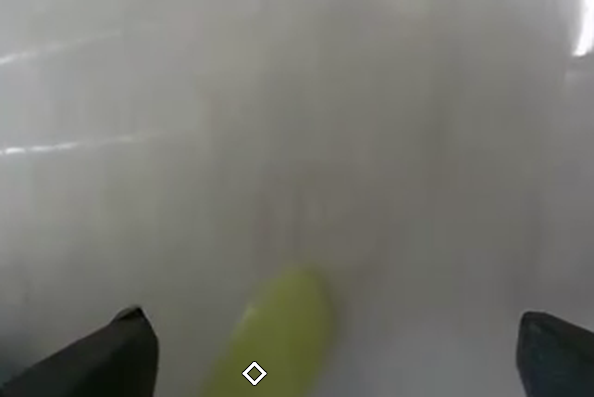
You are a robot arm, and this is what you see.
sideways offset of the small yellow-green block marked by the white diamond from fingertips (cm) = 2 to the left
